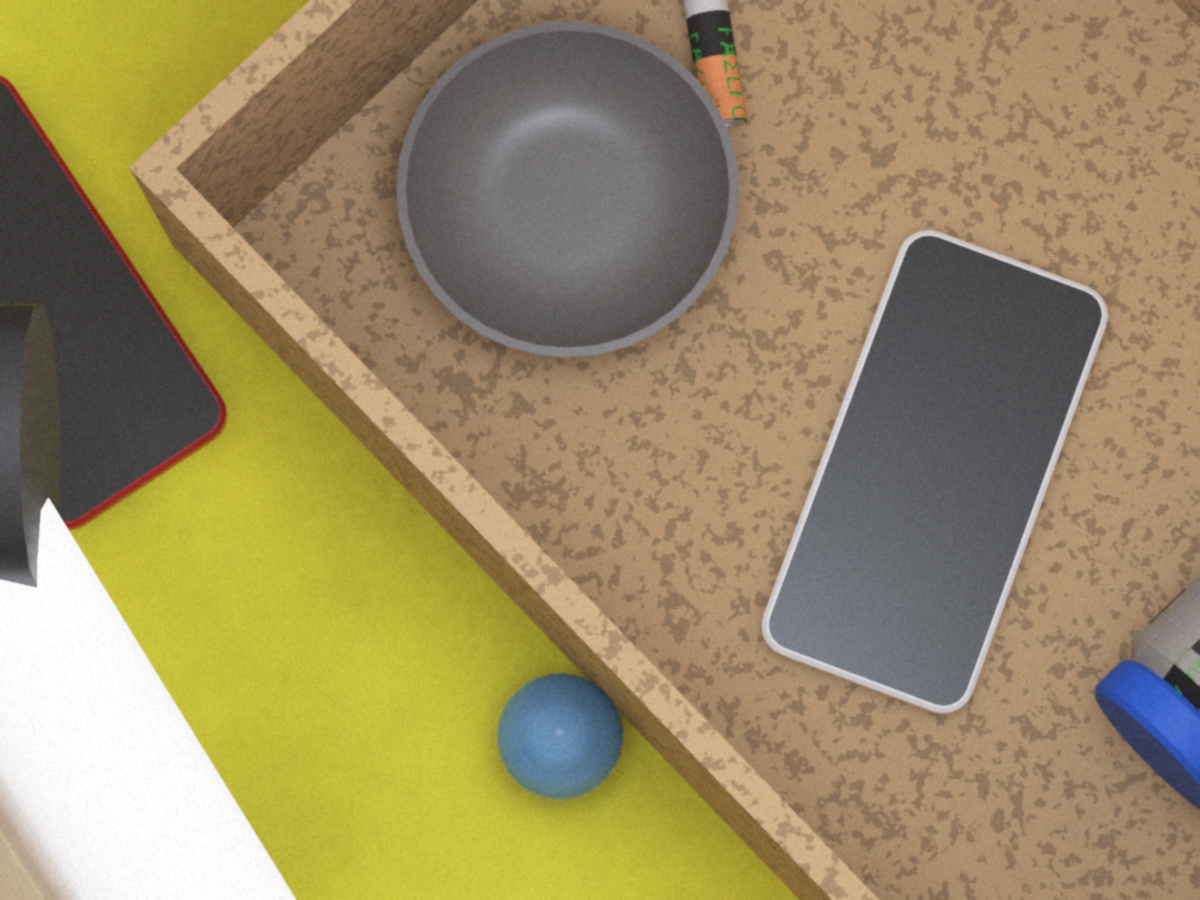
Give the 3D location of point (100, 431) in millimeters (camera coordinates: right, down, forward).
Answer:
(-160, -6, 1271)

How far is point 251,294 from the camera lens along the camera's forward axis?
1164mm

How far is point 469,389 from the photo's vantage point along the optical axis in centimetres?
127.9

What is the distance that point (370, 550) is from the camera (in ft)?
4.180

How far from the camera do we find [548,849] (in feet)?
4.136

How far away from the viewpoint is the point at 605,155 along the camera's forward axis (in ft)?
4.217

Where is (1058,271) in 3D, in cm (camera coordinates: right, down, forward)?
(14.8, -5.8, 128.4)

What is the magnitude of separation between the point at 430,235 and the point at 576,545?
10.9 centimetres

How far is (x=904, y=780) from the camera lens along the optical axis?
126.0 cm

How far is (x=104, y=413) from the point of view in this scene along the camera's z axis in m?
1.272

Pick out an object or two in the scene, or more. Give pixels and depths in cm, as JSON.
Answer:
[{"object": "ball", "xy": [560, 736], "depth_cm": 122.6}, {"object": "bowl", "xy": [567, 189], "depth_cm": 128.4}]

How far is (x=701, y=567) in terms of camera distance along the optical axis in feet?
4.168

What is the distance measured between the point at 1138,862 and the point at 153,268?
368 millimetres

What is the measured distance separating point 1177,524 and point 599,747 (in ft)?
0.660

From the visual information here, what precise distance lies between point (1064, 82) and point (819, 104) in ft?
0.262
